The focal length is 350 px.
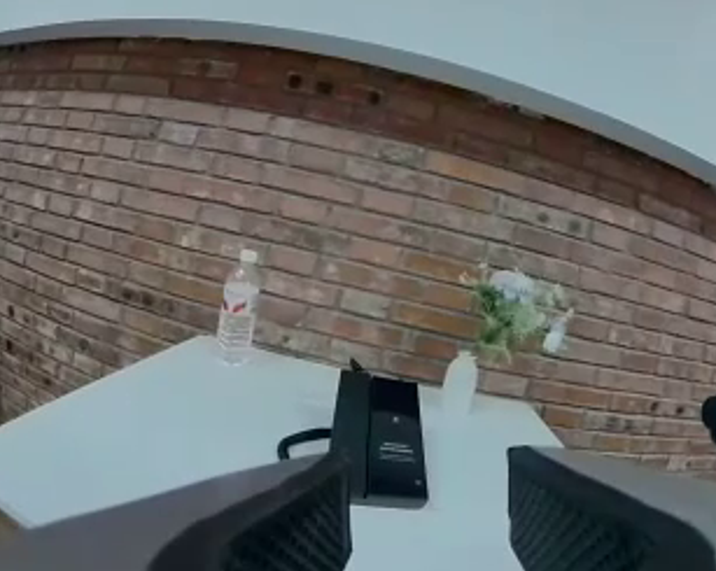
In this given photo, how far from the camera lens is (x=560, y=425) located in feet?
2.52

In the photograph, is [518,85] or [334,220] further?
[334,220]

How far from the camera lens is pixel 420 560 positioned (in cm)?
30.1

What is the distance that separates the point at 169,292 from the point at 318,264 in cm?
38.8

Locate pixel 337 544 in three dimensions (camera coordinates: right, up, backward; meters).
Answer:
(-0.008, -0.072, -0.087)

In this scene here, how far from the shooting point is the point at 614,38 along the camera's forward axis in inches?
21.08

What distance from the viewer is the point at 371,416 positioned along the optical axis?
45.7 cm

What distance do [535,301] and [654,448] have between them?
73.0 cm

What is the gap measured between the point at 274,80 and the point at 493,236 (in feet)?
2.10

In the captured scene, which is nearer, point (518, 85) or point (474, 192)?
point (518, 85)

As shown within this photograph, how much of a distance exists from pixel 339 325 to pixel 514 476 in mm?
726

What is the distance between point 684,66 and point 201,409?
1196mm

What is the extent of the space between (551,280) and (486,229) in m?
0.20

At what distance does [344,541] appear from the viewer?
0.298 feet

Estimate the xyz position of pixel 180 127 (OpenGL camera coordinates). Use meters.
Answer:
(-0.451, 0.386, -0.820)

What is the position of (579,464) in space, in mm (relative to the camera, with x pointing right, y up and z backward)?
(54, -46, -72)

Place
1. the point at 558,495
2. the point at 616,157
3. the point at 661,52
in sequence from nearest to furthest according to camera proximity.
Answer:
the point at 558,495, the point at 661,52, the point at 616,157

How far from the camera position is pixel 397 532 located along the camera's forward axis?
339mm

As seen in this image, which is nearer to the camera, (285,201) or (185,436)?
(185,436)

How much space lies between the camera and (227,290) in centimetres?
68.7

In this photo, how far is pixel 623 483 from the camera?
54 mm

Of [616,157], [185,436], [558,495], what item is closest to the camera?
[558,495]

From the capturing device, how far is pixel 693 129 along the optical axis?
532 millimetres
